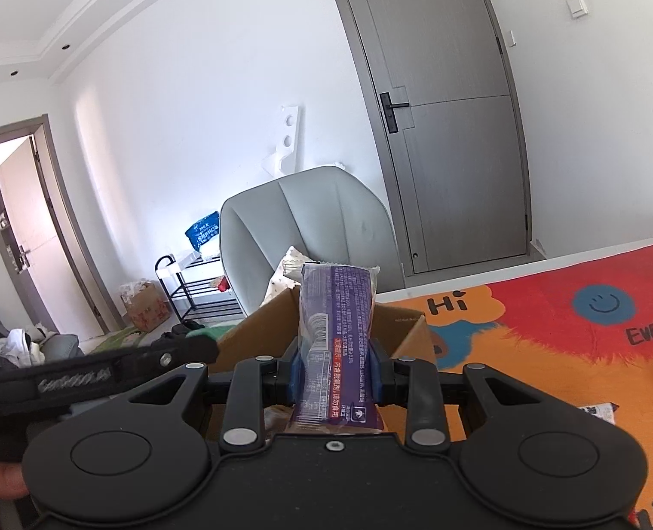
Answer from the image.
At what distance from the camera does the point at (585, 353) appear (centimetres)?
Around 24.5 centimetres.
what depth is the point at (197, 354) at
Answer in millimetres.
Around 165 millimetres.
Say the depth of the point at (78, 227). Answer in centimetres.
Around 207.1 centimetres.
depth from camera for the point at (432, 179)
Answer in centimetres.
Around 172.9 centimetres.
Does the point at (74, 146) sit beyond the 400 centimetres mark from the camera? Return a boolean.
False
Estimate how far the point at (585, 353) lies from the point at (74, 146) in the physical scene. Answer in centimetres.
Around 307.2 centimetres.
